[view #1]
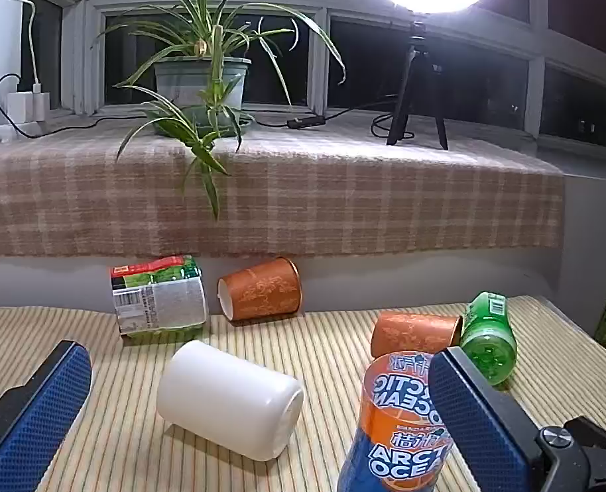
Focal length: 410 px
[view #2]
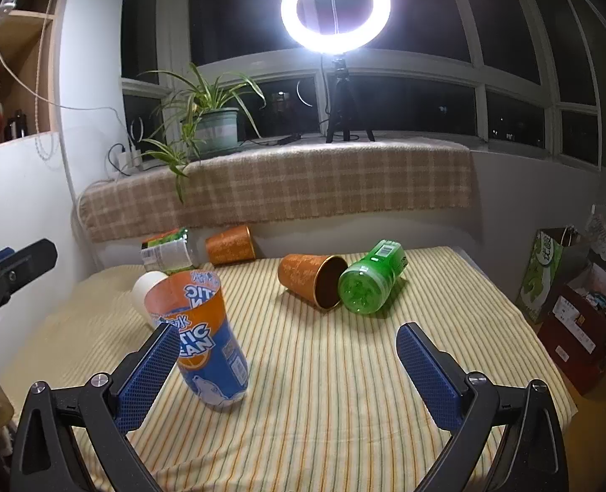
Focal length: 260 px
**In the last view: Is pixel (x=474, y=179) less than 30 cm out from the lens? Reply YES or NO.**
NO

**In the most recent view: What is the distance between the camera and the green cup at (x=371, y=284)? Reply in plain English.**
The estimated depth of the green cup at (x=371, y=284) from the camera is 29.6 cm.

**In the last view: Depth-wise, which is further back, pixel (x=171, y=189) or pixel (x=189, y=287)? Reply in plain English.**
Between pixel (x=189, y=287) and pixel (x=171, y=189), the one that lies farther from the camera is pixel (x=171, y=189).

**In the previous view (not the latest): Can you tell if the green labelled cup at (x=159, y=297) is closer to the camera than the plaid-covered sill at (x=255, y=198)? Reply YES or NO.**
YES

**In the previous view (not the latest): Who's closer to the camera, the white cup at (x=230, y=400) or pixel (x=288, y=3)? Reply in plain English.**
Comparing the white cup at (x=230, y=400) with pixel (x=288, y=3), the nearer to the camera is the white cup at (x=230, y=400).

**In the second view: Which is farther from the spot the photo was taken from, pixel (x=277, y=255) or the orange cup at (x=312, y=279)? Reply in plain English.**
As for pixel (x=277, y=255) and the orange cup at (x=312, y=279), the farther away is pixel (x=277, y=255).

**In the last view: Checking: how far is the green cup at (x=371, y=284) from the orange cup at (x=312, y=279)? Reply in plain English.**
From the green cup at (x=371, y=284) to the orange cup at (x=312, y=279) it is 7.1 cm.

